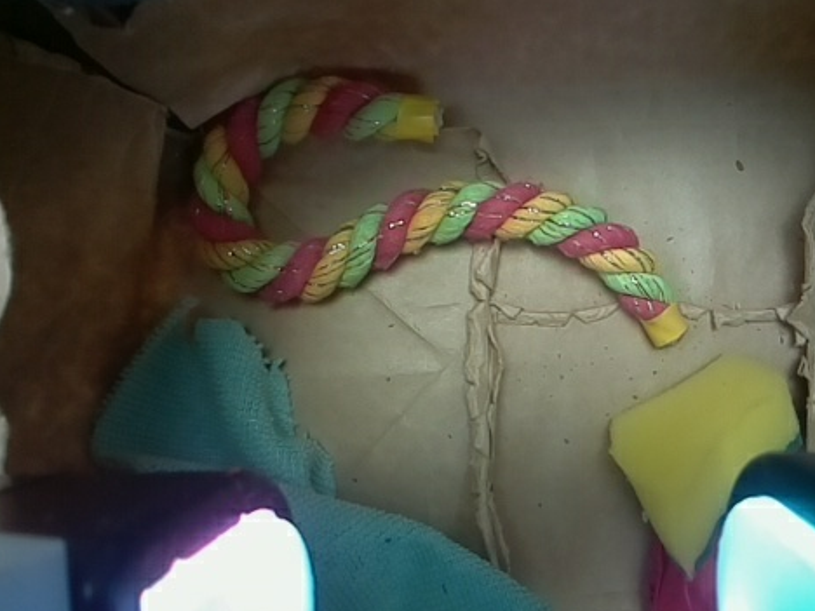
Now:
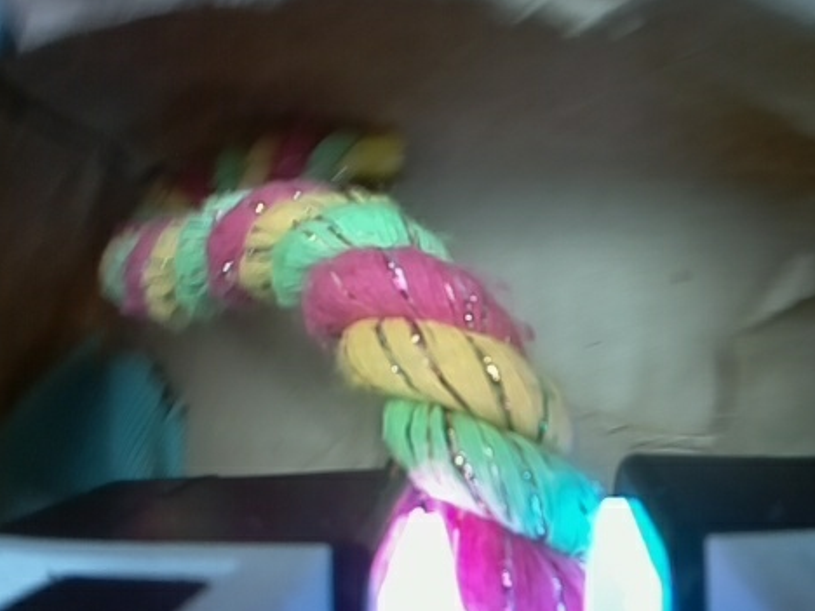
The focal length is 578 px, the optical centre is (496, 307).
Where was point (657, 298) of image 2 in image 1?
[723, 189]
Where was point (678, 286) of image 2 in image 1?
[741, 175]
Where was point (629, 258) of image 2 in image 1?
[694, 155]
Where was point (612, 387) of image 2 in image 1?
[691, 277]
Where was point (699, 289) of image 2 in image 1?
[760, 176]
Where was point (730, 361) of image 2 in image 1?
[794, 238]
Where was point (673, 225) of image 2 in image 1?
[731, 118]
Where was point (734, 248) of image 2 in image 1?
[788, 133]
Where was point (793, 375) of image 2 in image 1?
out of view
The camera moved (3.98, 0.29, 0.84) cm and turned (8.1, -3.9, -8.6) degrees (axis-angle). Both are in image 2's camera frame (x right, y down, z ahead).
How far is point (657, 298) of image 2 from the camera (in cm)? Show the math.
Same point in image 1: (723, 189)
Lens distortion: small
Corrected for the turn = (723, 189) rotated by (-8.1, 3.9, 8.6) degrees = (775, 308)
Shift in x = 775 - 657 = 118 px
Pixels from centre = 775 - 496 = 279 px
Depth = (focal length × move right - pixels from centre × move ahead) / shift = (578 × 3.98 - 279 × 0.84) / 118 = (2300.44 - 234.36) / 118 = 2066.08 / 118 = 17.5 cm
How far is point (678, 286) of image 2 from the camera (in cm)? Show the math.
Same point in image 1: (741, 175)
Lens distortion: small
Corrected for the turn = (741, 175) rotated by (-8.1, 3.9, 8.6) degrees = (795, 297)
Shift in x = 795 - 678 = 117 px
Pixels from centre = 795 - 496 = 299 px
Depth = (focal length × move right - pixels from centre × move ahead) / shift = (578 × 3.98 - 299 × 0.84) / 117 = (2300.44 - 251.16) / 117 = 2049.28 / 117 = 17.5 cm
